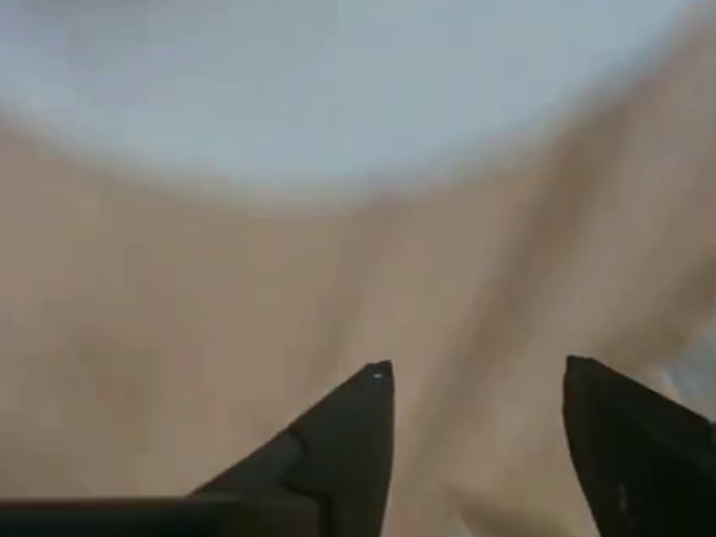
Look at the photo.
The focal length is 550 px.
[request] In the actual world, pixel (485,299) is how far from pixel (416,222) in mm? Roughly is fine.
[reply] My estimate is 38 mm.
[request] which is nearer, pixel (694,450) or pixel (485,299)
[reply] The closer one is pixel (694,450).
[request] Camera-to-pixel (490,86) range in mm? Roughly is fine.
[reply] It's 175 mm away.
